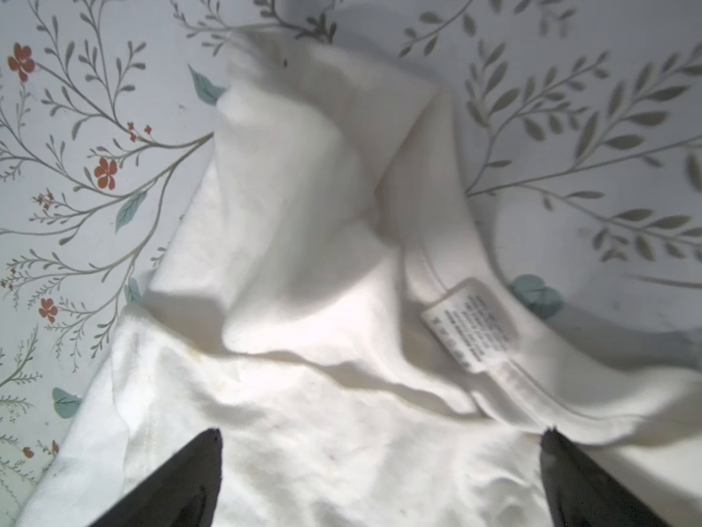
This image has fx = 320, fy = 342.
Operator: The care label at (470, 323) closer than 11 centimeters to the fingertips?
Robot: yes
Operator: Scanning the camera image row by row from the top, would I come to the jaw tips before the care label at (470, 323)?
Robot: no
